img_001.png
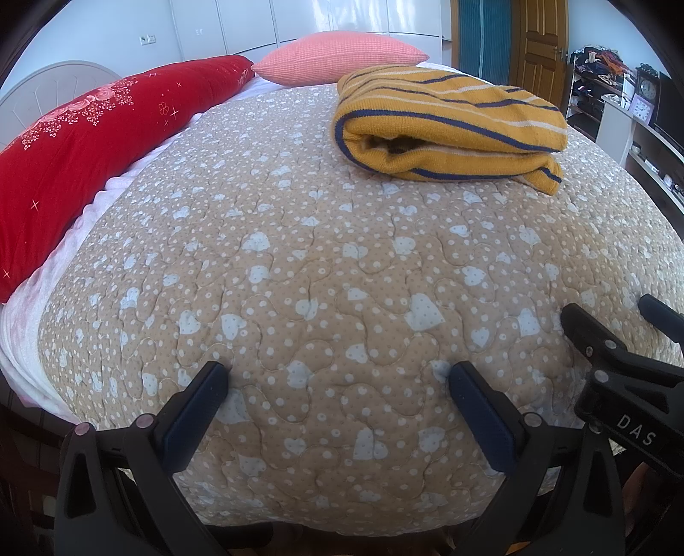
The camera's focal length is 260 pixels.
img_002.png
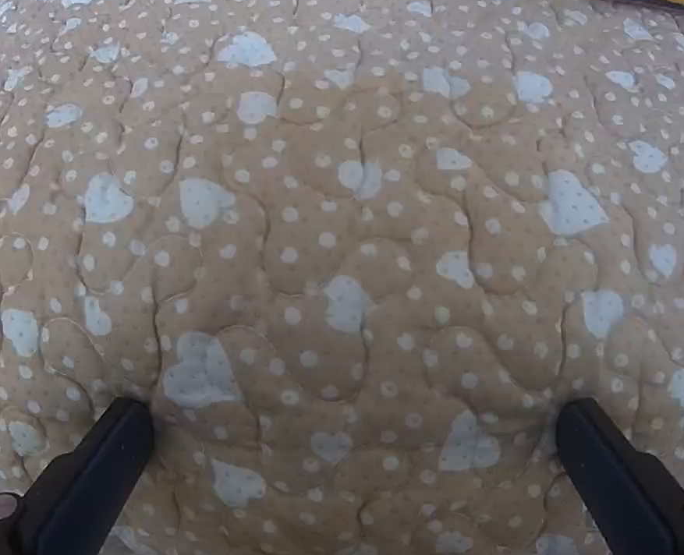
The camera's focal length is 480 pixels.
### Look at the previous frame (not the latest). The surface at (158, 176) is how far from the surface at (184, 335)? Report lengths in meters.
0.272

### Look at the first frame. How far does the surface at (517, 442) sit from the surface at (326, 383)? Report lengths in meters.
0.075

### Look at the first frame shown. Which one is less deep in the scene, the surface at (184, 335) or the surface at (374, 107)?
surface at (184, 335)

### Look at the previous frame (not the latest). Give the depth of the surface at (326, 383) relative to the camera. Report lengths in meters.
0.101

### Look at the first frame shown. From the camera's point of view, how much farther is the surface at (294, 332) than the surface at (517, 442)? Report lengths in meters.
0.061

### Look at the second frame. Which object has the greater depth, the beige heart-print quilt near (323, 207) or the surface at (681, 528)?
beige heart-print quilt near (323, 207)

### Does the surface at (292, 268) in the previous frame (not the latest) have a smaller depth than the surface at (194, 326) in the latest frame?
No

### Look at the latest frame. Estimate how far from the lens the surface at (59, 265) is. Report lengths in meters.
0.101

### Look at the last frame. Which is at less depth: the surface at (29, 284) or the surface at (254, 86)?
surface at (29, 284)

